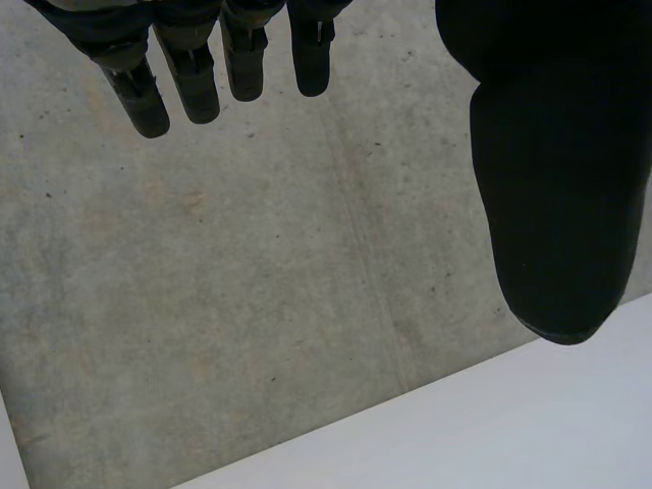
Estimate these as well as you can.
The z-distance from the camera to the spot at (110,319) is 59 cm.
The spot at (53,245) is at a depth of 58 cm.
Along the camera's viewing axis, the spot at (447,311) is 71 cm out.
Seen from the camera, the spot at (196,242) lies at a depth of 62 cm.
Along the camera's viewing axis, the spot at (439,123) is 73 cm out.
